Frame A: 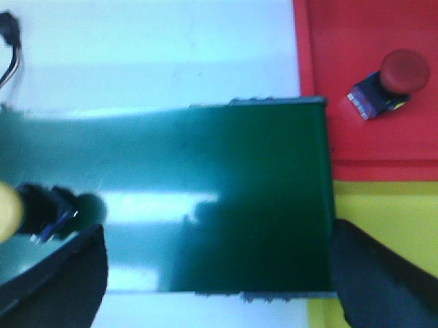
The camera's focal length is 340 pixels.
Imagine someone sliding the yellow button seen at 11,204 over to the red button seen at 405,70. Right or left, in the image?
right

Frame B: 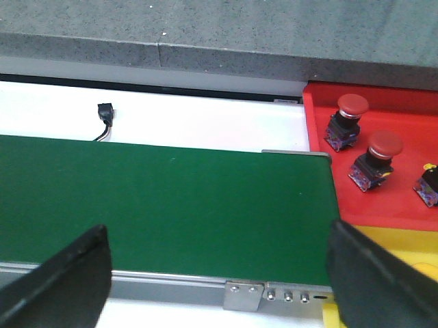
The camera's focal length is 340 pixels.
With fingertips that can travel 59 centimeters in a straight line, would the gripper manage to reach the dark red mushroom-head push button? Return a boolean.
true

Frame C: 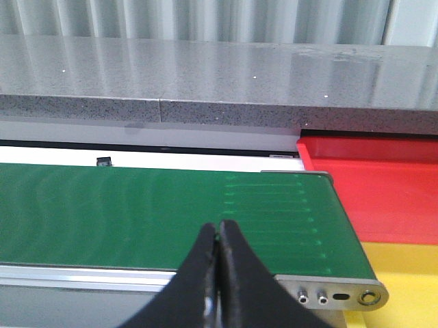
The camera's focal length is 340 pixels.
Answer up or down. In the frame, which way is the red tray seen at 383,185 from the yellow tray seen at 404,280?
up

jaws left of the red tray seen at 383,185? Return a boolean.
true

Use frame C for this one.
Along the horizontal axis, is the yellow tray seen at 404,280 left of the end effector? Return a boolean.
false

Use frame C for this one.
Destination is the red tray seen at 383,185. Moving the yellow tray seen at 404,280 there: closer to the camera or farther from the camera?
farther

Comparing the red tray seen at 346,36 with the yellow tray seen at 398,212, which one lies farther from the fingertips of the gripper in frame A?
the red tray

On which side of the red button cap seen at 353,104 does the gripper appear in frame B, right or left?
left

